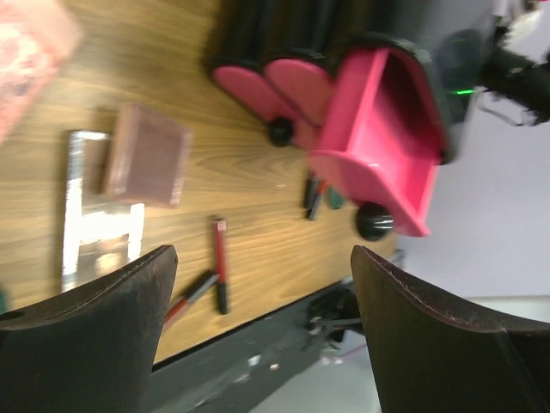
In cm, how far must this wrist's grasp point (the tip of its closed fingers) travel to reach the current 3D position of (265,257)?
26.2

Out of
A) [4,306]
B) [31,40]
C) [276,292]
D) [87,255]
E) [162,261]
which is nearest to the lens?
[162,261]

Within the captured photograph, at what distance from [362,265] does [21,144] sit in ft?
0.689

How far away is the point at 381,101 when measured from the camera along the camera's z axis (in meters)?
0.269

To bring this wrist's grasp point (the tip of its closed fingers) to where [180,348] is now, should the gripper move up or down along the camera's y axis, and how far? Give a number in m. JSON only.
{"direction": "down", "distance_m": 0.116}

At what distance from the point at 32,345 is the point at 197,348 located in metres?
0.314

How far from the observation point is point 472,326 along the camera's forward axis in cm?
6.2

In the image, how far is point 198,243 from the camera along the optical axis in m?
0.323

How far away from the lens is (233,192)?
13.70 inches

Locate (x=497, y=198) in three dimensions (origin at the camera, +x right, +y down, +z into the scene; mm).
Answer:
(452, -25, 686)

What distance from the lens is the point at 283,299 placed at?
45.4cm

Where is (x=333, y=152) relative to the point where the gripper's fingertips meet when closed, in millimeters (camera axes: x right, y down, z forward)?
(38, -51, 38)

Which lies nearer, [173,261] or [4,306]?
[173,261]

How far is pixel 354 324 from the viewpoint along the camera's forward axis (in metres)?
0.534

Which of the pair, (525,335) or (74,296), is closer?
(525,335)

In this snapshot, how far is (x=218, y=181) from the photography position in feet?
1.082

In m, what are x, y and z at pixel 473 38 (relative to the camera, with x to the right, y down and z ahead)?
(0.158, -0.138, 0.268)

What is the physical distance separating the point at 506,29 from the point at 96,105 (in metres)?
0.524

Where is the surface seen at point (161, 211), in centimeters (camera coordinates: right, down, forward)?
(-9.8, 0.1, 28.5)

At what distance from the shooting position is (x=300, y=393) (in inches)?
21.01

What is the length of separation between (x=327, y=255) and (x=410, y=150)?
24.5 cm

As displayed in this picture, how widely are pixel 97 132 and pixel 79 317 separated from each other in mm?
192

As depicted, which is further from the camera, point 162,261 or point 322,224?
point 322,224

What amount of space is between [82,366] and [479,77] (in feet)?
1.881

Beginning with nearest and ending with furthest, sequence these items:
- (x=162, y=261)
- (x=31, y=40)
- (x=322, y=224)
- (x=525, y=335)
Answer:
(x=525, y=335) → (x=162, y=261) → (x=31, y=40) → (x=322, y=224)

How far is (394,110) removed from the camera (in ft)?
0.955

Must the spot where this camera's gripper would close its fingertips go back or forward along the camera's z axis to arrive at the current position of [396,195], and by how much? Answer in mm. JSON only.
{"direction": "forward", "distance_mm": 77}
